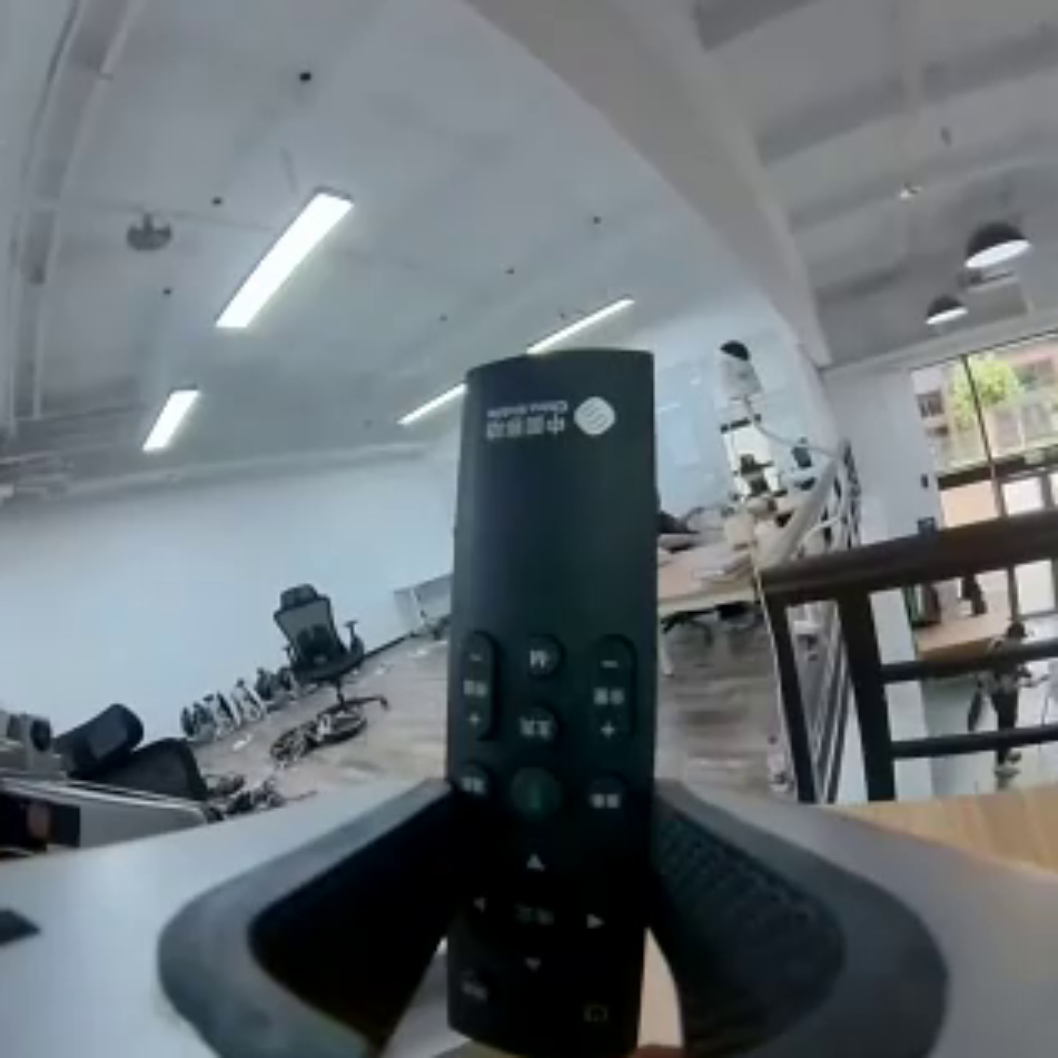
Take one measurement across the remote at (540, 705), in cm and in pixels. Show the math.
True span ≈ 4.1 cm
Endpoints: (448, 704), (652, 708)
Span in the image = √((652 - 448)² + (708 - 704)²) = 204 px
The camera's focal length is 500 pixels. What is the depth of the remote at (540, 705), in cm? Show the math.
Depth = focal length · true span / span in the image = 500 · 4.1 / 204 = 10.0 cm
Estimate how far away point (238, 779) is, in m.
3.103
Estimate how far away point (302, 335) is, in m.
4.433
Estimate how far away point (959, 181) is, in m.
3.518
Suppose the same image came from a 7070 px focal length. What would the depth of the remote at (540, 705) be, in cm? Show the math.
Depth = focal length · true span / span in the image = 7070 · 4.1 / 204 = 142.1 cm
